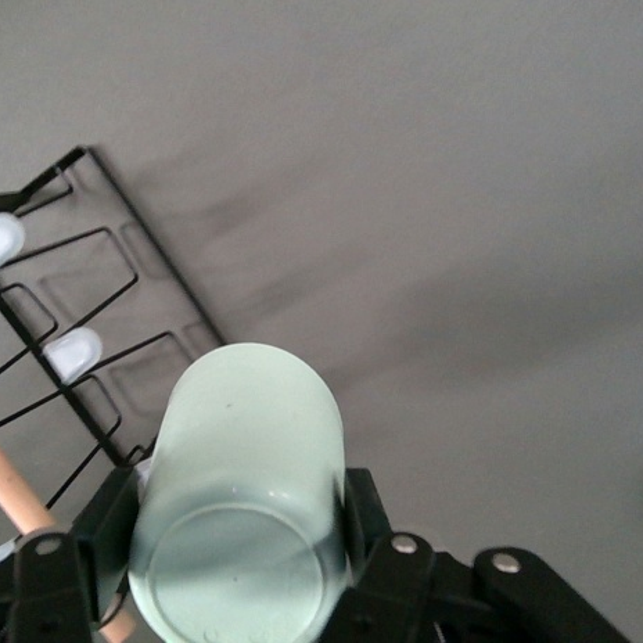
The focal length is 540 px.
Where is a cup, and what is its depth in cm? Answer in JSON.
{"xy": [240, 559], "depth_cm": 13.0}
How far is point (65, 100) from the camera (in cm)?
36.6
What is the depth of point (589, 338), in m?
0.38
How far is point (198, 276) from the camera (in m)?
0.39
